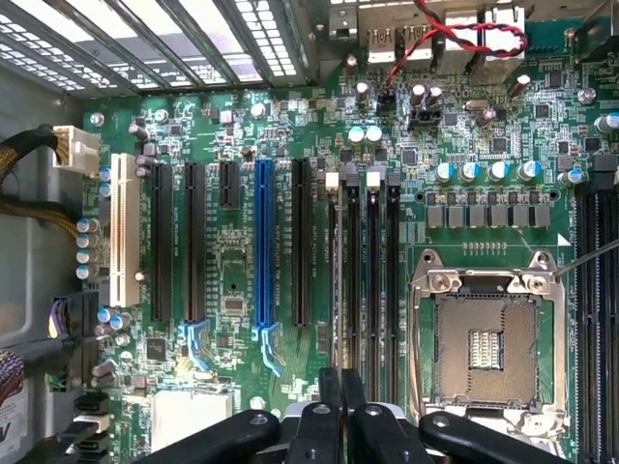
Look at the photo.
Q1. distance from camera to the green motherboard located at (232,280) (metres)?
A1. 0.218 m.

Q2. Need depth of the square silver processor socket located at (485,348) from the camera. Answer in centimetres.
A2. 19.6 cm.

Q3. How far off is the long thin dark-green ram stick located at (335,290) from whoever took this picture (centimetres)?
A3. 20.5 cm.

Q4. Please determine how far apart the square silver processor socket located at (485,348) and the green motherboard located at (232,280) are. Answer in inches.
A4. 5.5 in.

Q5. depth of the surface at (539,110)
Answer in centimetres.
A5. 19.4 cm.

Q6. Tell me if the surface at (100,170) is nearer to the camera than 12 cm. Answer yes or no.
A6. No.

